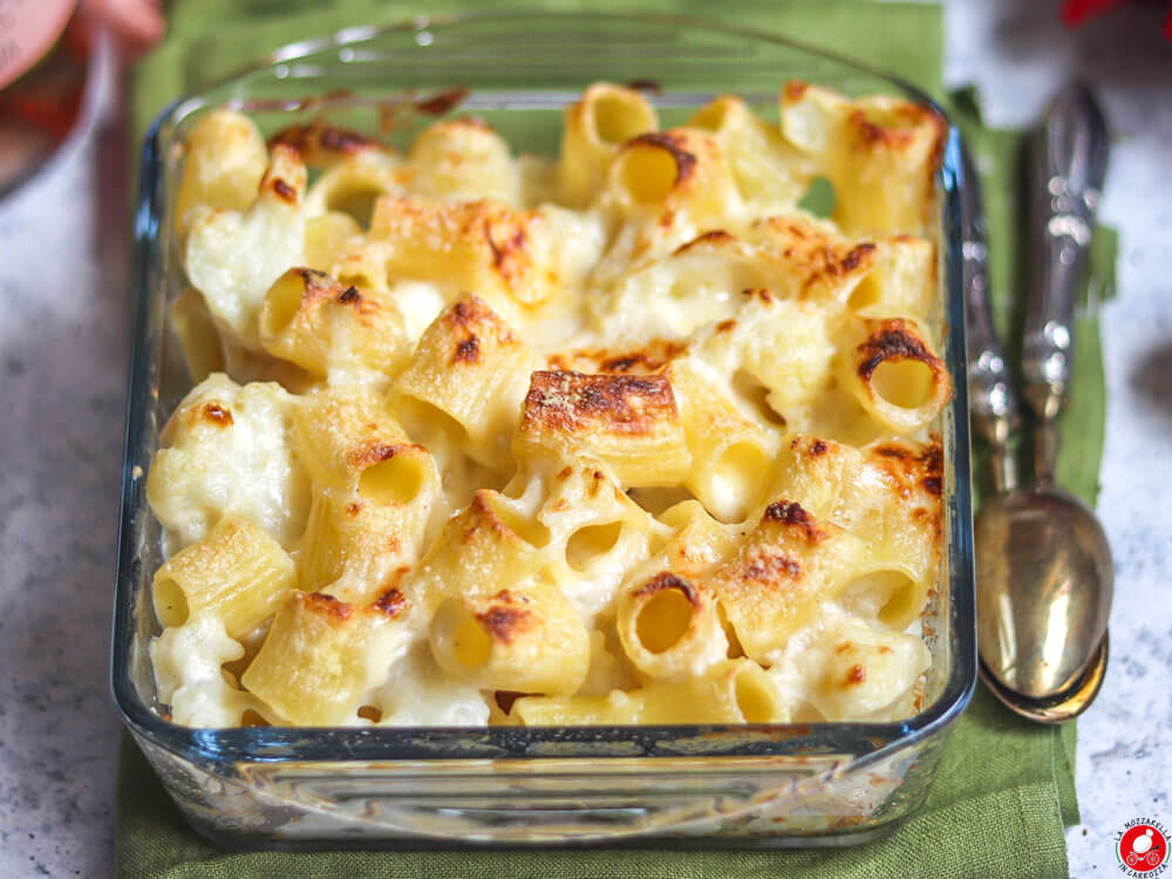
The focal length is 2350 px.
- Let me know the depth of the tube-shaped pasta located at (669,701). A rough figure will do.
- Approx. 0.48 m.
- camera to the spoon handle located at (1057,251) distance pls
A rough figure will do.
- Approx. 0.61 m.
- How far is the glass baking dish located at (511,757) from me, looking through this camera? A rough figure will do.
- Approx. 0.47 m.
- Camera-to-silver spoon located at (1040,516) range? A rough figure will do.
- Approx. 0.57 m.
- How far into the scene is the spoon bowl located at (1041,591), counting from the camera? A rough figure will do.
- Approx. 0.55 m.
